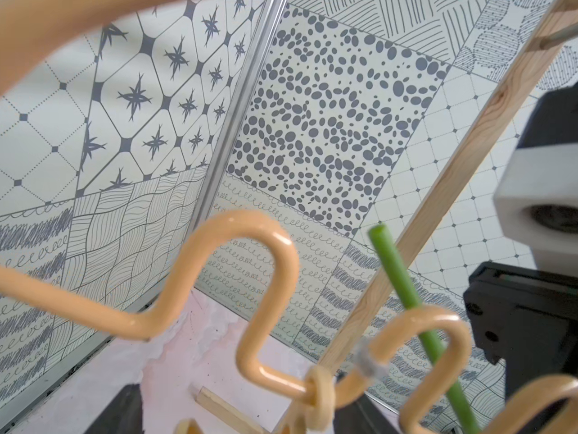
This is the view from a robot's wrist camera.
Prompt: Estimate the distance between the camera and pixel x=294, y=116.
A: 98.1 centimetres
B: 65.2 centimetres
C: 147.6 centimetres
D: 222.1 centimetres
Response: B

Prompt: nearer the camera? pixel x=313, y=150 or pixel x=86, y=171
A: pixel x=313, y=150
B: pixel x=86, y=171
Response: B

Prompt: how far apart pixel x=180, y=64 and pixel x=53, y=216
A: 14.6 centimetres
B: 25.0 centimetres
Response: B

Prompt: State how much farther from the camera pixel x=260, y=270 is than pixel x=153, y=147.
A: 6.8 centimetres
B: 19.2 centimetres
C: 11.4 centimetres
D: 32.3 centimetres
Response: D

Prompt: Compare pixel x=180, y=64 with pixel x=53, y=216: which one is closer to the camera?
A: pixel x=53, y=216
B: pixel x=180, y=64
Response: A

Prompt: From pixel x=294, y=116, how far is pixel x=260, y=270?
A: 16.8 centimetres
B: 70.7 centimetres
C: 8.2 centimetres
D: 34.4 centimetres
Response: D

Prompt: How far would I have to move to get from pixel x=86, y=171 to pixel x=153, y=147 in a straight line?
A: 25.9 centimetres
B: 12.6 centimetres
Response: B

